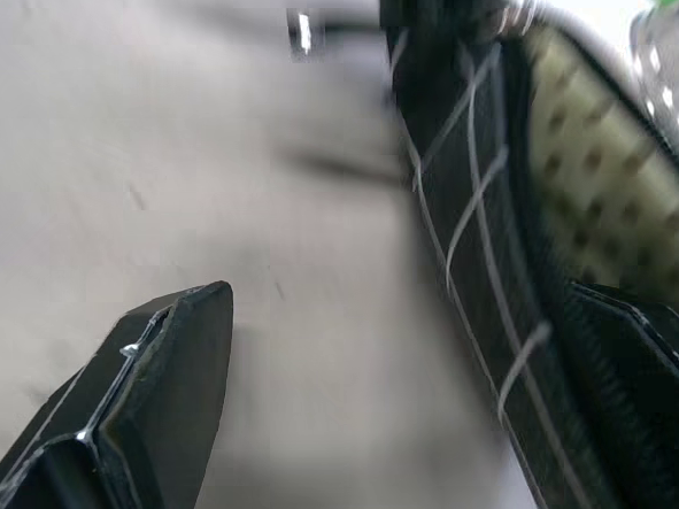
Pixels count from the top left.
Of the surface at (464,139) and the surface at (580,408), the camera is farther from the surface at (464,139).
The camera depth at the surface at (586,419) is 0.067 meters.
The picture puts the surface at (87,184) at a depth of 0.106 meters.
